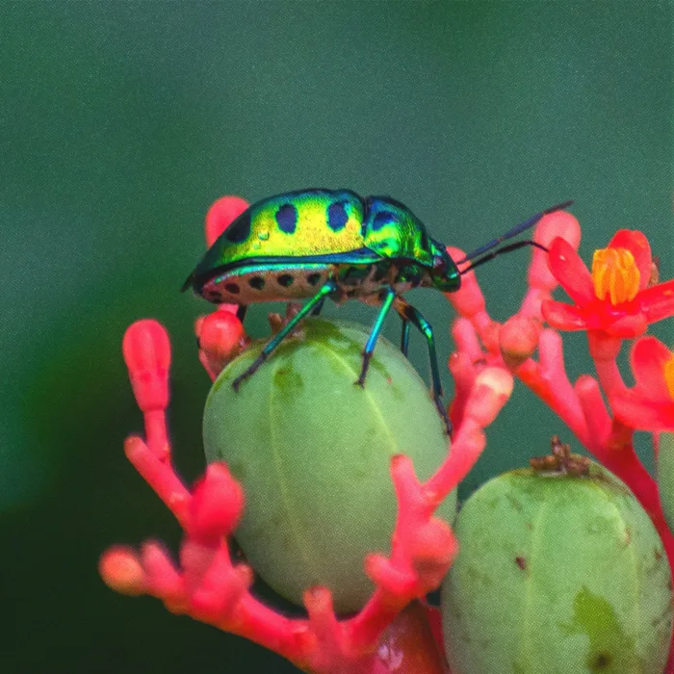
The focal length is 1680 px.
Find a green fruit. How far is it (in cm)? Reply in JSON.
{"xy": [322, 454], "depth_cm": 7.7}
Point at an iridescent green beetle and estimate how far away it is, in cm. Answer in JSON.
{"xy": [336, 261], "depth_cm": 8.5}
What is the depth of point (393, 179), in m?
0.117
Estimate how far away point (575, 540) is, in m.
0.075
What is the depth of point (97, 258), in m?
0.108
